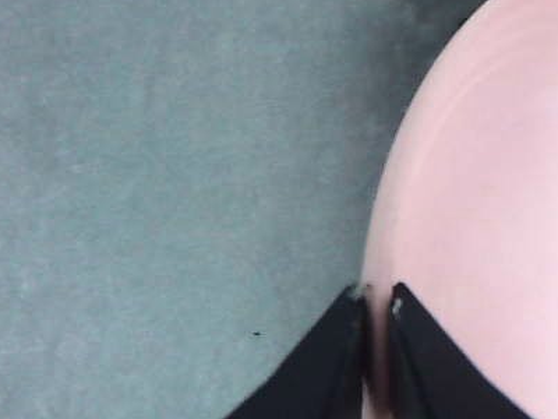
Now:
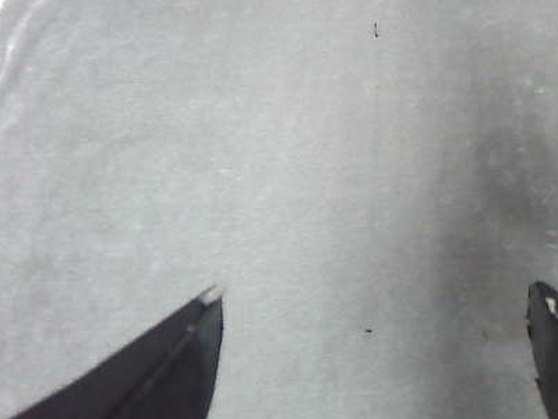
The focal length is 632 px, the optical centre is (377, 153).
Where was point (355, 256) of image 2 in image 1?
[234, 255]
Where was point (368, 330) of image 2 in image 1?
[257, 333]
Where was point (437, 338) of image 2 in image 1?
hidden
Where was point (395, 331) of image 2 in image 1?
[283, 333]
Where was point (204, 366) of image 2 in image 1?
on the gripper
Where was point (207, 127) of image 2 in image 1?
[46, 113]
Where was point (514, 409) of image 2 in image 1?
hidden
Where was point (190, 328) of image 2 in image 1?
on the gripper
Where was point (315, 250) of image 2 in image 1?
[191, 253]
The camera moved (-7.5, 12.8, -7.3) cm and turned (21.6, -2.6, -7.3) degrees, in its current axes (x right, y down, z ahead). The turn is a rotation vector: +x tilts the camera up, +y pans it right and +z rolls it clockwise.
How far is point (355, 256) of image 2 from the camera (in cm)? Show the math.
Same point in image 1: (234, 255)
Lens distortion: small
Without the rotation = (234, 255) rotated by (-21.6, 2.6, 7.3) degrees = (216, 505)
Disparity in y = 505 - 256 = 249 px
Pixels from centre = 505 - 153 = 352 px
Depth = (focal length * move down - pixels from centre * move ahead) / disparity = (632 * 12.8 - 352 * (-7.3)) / 249 = (8089.6 - (-2569.6)) / 249 = 10659.2 / 249 = 42.8 cm
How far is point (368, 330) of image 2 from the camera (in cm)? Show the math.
Same point in image 1: (257, 333)
Lens distortion: small
Without the rotation = (257, 333) rotated by (-21.6, 2.6, 7.3) degrees = (222, 613)
Disparity in y = 613 - 330 = 283 px
Pixels from centre = 613 - 153 = 460 px
Depth = (focal length * move down - pixels from centre * move ahead) / disparity = (632 * 12.8 - 460 * (-7.3)) / 283 = (8089.6 - (-3358)) / 283 = 11447.6 / 283 = 40.5 cm
